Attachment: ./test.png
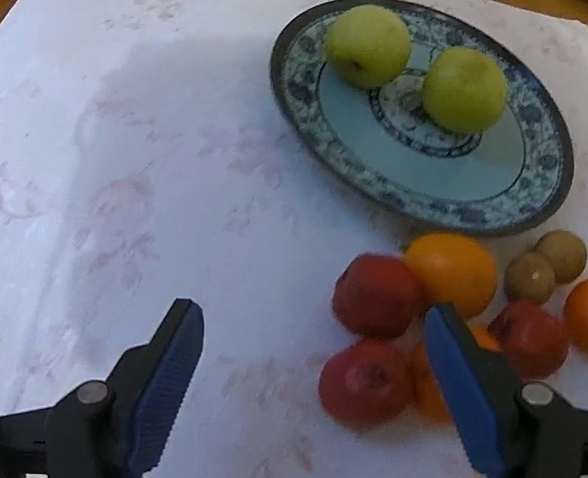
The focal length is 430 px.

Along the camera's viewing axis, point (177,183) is 18 cm out.
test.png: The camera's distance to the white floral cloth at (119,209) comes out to 17 cm.
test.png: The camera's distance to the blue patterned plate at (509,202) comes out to 19 cm.
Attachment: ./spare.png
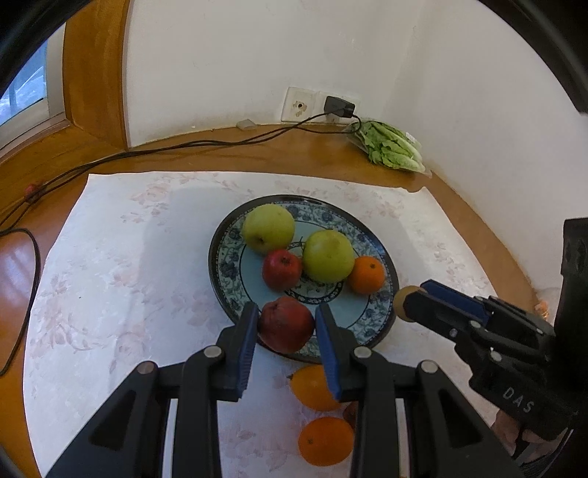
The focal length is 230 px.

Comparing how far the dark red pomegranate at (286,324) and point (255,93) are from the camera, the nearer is the dark red pomegranate at (286,324).
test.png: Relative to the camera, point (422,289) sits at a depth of 15 cm.
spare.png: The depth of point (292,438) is 12 cm.
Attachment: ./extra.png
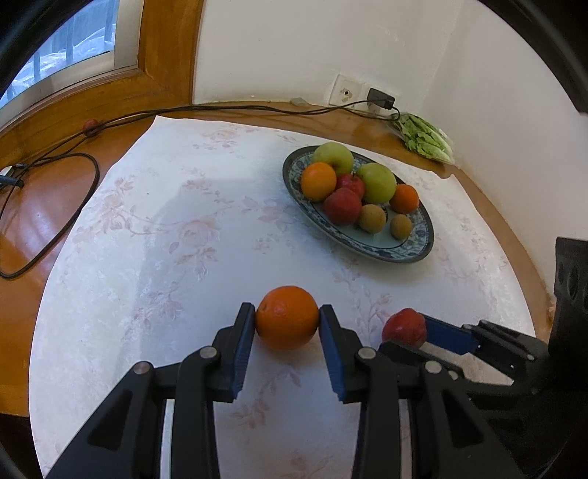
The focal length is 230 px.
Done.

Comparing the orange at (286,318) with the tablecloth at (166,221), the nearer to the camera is the orange.
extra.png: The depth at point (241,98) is 38 cm.
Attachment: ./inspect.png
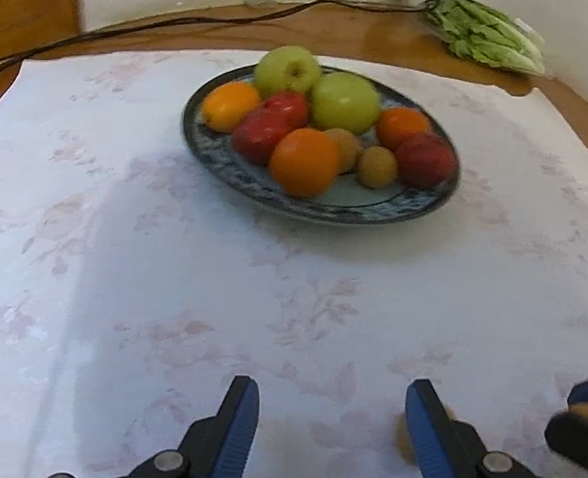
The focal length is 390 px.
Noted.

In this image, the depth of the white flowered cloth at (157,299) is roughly 16 cm.
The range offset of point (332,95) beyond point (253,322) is 6 cm.
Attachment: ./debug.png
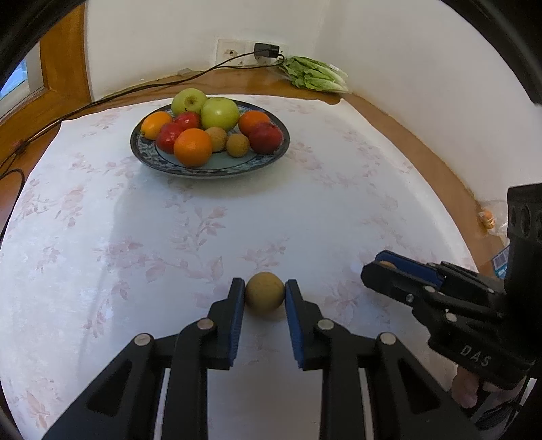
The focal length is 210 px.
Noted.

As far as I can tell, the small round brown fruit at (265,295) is 11 cm from the camera.
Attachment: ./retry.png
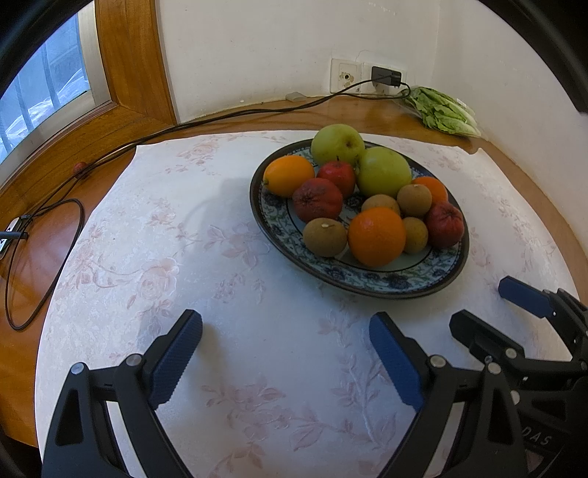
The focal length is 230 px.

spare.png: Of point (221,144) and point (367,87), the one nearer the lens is point (221,144).
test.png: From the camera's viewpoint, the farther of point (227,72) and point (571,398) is point (227,72).
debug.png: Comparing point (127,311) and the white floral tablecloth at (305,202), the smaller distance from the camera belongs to point (127,311).
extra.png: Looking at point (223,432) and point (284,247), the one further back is point (284,247).
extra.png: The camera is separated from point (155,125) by 26 cm.
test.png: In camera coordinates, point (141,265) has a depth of 16 cm.
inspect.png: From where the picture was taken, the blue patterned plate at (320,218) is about 18 cm away.
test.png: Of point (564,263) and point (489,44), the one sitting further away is point (489,44).
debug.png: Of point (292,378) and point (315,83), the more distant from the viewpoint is point (315,83).
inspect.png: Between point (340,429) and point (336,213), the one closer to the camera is point (340,429).
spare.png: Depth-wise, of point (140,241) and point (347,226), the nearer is point (140,241).
